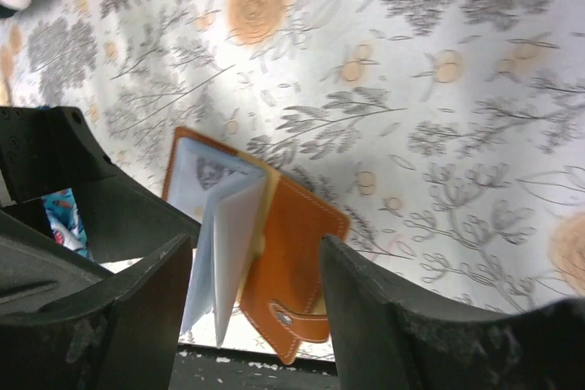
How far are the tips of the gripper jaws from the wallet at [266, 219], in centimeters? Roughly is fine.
8
